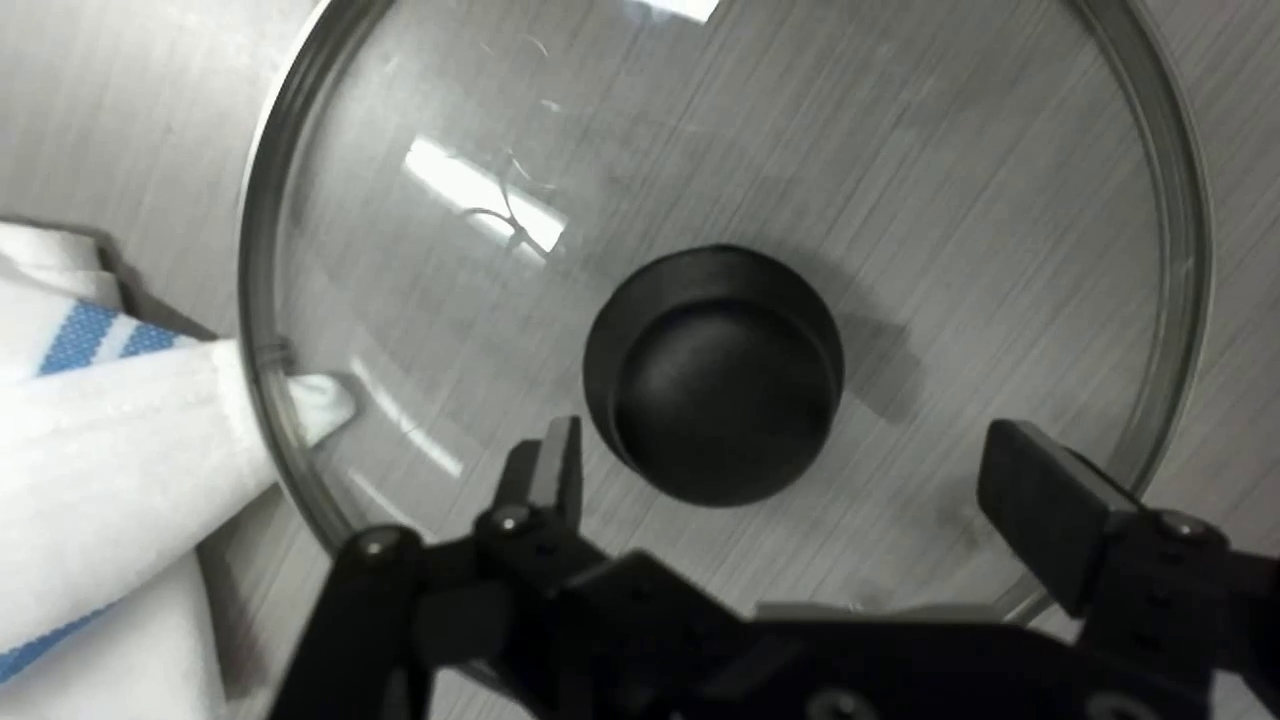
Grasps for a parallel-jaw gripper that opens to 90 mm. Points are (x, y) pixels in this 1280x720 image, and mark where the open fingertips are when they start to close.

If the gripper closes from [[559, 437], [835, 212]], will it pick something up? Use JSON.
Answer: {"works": true}

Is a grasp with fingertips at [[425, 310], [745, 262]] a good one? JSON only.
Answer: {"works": false, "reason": "finger_hits_object"}

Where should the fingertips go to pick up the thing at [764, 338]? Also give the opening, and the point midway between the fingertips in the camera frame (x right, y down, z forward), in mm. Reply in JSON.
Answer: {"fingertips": [[539, 369], [862, 334]], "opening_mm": 77, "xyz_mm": [13, -2, 174]}

